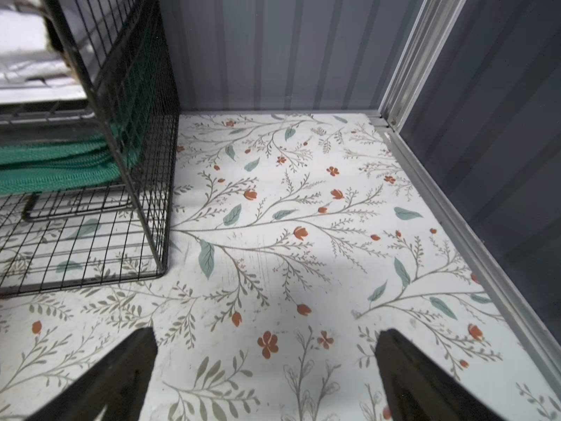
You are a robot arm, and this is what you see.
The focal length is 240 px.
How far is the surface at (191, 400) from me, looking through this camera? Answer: About 16.4 centimeters.
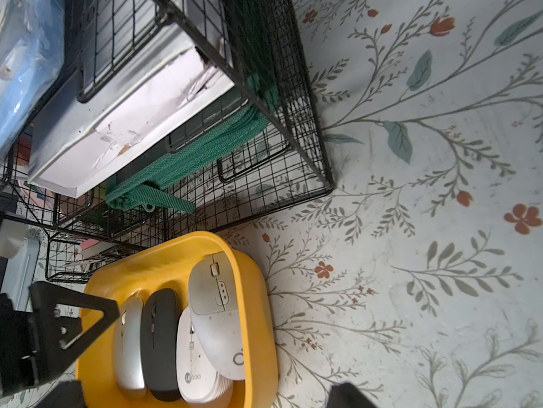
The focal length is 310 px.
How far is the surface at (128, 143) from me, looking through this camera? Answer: About 19.8 centimeters.
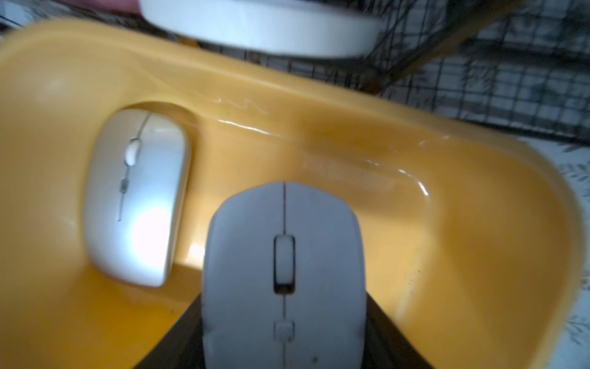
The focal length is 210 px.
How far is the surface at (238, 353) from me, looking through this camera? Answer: About 6.6 centimeters.
